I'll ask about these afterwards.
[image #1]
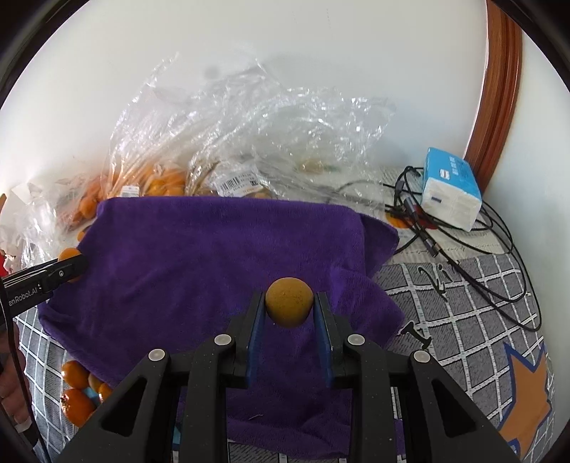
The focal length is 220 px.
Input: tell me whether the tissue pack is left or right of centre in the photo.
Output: right
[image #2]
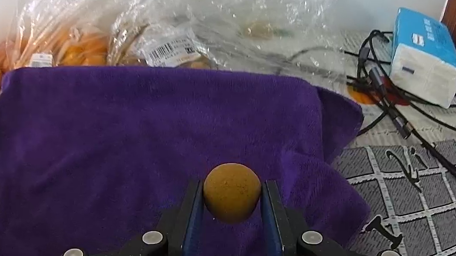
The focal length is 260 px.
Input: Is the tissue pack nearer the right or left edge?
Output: right
